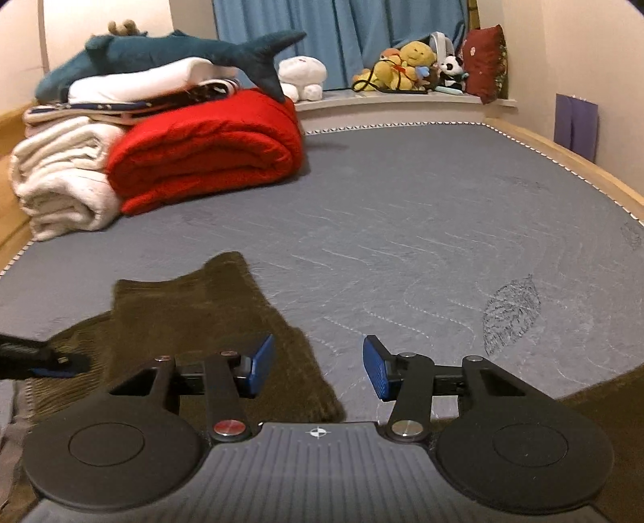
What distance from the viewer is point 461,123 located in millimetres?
1108

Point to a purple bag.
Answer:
[576, 121]

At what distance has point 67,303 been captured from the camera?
1.492 ft

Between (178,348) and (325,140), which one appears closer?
(178,348)

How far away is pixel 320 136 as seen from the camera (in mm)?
1117

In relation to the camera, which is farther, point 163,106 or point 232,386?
point 163,106

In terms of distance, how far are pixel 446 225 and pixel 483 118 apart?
999 mm

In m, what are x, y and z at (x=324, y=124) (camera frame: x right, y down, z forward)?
(0.024, -0.594, 1.134)

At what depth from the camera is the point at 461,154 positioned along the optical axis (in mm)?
784

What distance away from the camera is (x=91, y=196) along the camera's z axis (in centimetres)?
67.4

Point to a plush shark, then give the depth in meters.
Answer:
(181, 52), 0.668 meters

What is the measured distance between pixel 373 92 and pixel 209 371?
1.40 m

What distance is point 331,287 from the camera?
397 millimetres

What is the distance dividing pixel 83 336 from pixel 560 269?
2.405 ft

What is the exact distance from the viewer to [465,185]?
0.61 metres

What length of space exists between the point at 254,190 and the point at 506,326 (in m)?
0.65

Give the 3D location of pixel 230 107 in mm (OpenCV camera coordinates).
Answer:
(-226, -415, 665)

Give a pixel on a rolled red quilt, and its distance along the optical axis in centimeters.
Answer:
(209, 153), 67.4 centimeters

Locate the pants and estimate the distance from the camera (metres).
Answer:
(193, 314), 0.350 metres

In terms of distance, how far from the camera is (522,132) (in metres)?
0.86

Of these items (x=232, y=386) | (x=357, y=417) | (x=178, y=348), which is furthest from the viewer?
(x=178, y=348)
